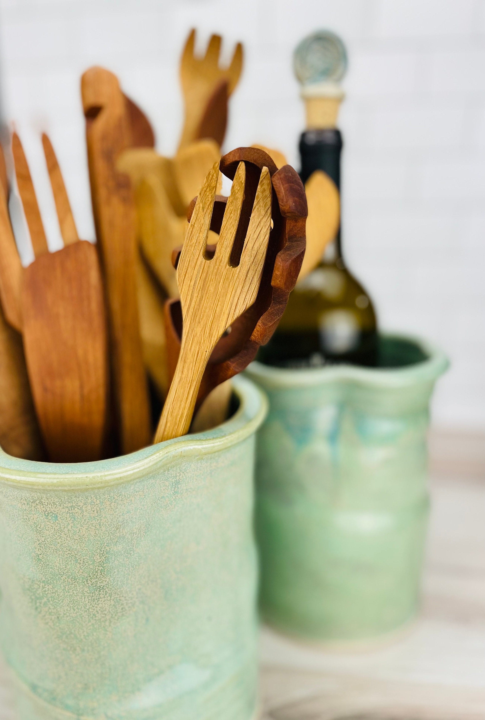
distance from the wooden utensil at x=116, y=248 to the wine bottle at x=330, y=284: 17.1cm
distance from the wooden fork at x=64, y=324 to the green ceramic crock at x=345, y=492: 20.7cm
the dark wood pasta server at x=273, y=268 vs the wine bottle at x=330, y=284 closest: the dark wood pasta server
